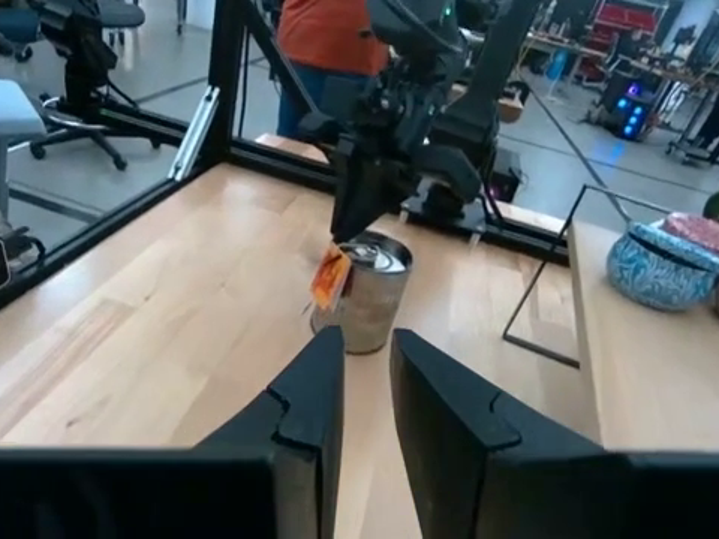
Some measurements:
> Is the distance from the camera to point (77, 138) smaller than the distance from the camera to point (208, 114)?
No
> What's the camera depth reading for the table at pixel (134, 330)? Measure in centimetres. Round it.
40 cm
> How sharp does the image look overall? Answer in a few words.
Somewhat soft and blurry
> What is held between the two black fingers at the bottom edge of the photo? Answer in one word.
Nothing
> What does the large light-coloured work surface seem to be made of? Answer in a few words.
Light-coloured wood
> Taking point (616, 407) as the reference, how far behind it is point (321, 322) in depth? Measure in centimetres. Round it.
21 cm
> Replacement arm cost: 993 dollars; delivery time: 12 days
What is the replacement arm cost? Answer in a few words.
993 dollars
> Need the closer of point (358, 145) and point (193, 211) to the camera.
Point (358, 145)
